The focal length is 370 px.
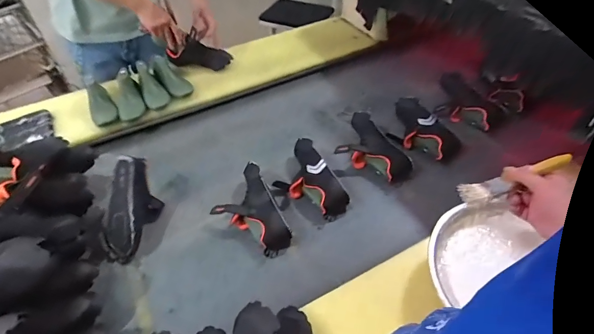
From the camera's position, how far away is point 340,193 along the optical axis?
0.926 m

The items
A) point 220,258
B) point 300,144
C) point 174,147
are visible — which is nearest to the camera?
point 220,258

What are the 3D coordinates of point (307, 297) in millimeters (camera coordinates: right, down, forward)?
(23, 290, 813)

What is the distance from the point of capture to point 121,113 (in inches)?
47.25

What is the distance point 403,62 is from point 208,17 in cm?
78.6

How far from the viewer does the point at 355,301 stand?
0.727m

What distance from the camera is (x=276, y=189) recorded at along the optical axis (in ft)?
3.285

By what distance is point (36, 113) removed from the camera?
1.203 meters

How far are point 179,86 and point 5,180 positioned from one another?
0.638 metres

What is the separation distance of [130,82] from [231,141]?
417 mm

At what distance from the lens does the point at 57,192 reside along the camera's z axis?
0.836 meters

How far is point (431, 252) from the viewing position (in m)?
0.726

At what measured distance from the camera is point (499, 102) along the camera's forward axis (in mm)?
1133

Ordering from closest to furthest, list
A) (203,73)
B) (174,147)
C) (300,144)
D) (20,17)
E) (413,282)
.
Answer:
1. (413,282)
2. (300,144)
3. (174,147)
4. (203,73)
5. (20,17)

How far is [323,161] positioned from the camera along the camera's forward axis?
949mm

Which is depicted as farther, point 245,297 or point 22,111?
point 22,111

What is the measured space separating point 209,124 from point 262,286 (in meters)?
0.585

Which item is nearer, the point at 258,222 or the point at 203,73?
the point at 258,222

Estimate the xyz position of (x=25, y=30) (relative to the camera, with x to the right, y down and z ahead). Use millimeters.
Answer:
(-1709, -857, 2305)

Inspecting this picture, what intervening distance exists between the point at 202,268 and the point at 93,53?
102.3cm

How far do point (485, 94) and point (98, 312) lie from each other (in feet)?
3.811

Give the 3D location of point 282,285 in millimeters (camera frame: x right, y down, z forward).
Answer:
(-33, 265, 820)

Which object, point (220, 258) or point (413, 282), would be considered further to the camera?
point (220, 258)
